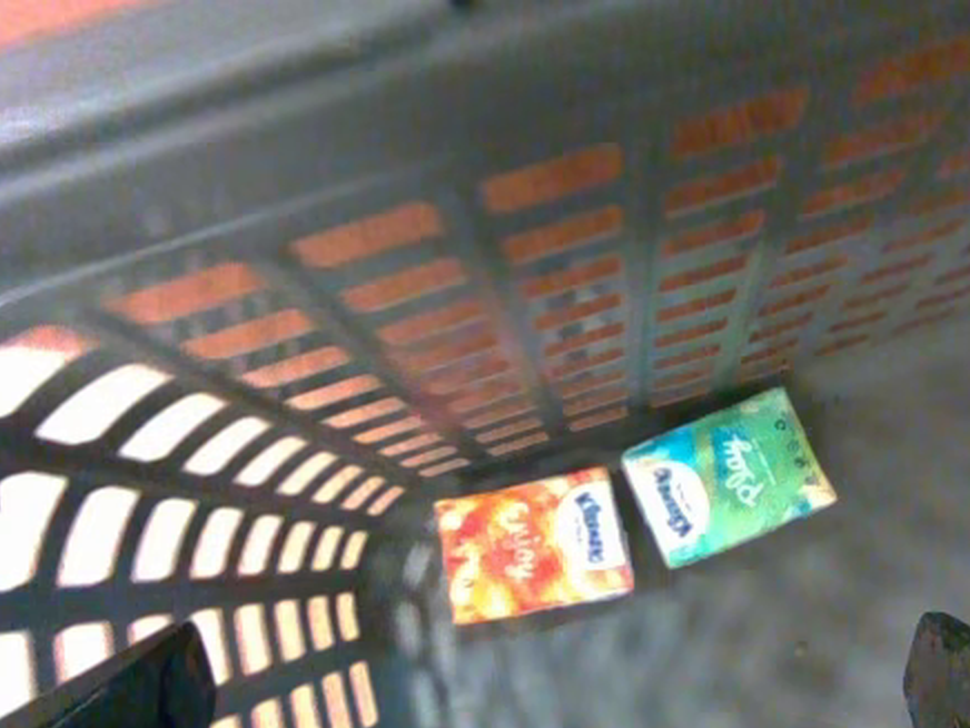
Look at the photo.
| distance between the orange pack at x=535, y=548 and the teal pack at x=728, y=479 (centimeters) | 8 |
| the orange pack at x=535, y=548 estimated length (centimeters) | 7 |
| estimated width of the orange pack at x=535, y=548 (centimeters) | 5 |
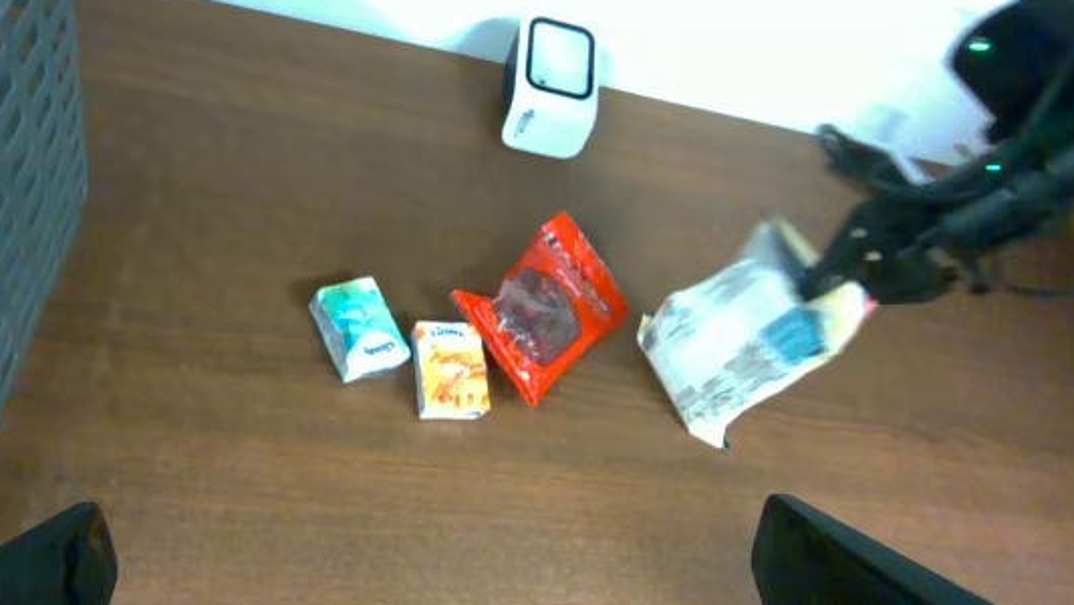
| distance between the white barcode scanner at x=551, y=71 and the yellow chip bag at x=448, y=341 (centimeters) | 32 |
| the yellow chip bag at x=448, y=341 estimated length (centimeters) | 7 |
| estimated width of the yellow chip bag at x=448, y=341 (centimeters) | 5 |
